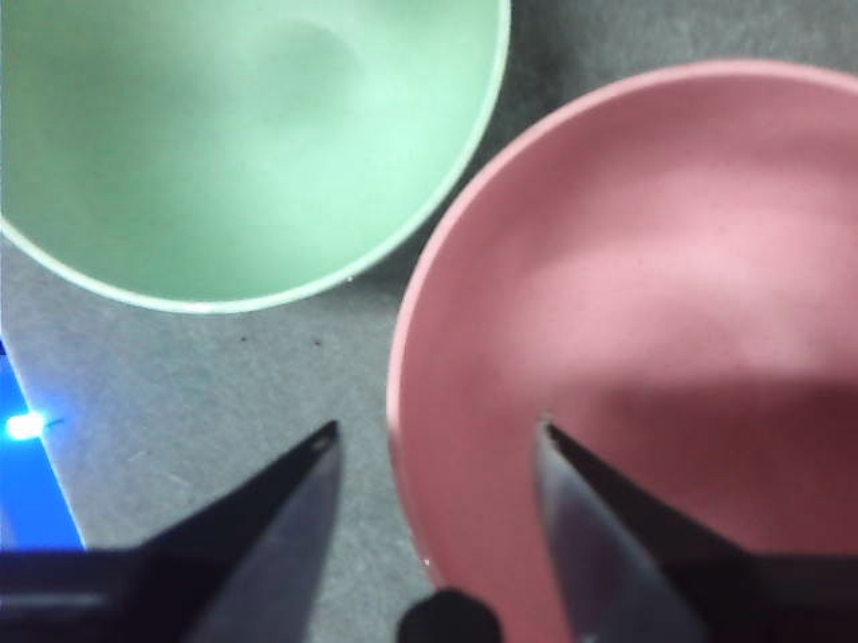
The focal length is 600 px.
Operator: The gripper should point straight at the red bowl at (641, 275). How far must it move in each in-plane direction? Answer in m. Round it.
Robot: right: 0.07 m / up: 0.01 m
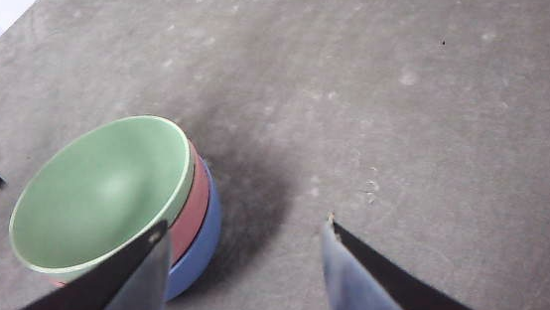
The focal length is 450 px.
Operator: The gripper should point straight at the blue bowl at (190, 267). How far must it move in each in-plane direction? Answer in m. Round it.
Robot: left: 0.04 m / down: 0.14 m
